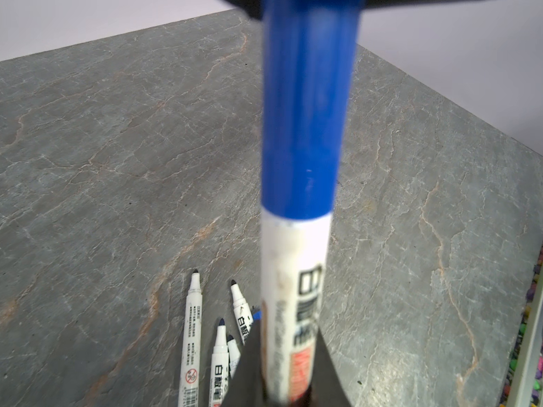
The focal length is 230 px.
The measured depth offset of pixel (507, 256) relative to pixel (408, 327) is 55 millimetres.
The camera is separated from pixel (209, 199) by 277 millimetres.
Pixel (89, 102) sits 336 millimetres from the camera.
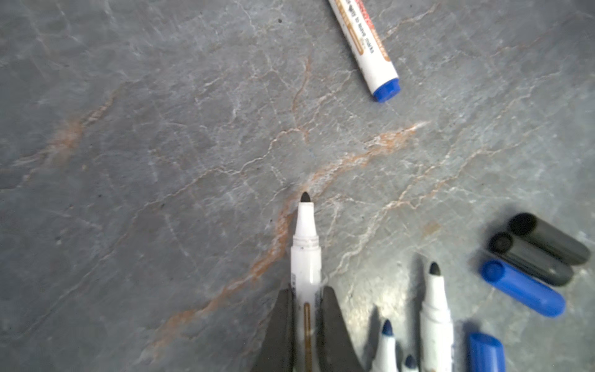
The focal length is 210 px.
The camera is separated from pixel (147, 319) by 98 millimetres.
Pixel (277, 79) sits 114 millimetres from the camera.
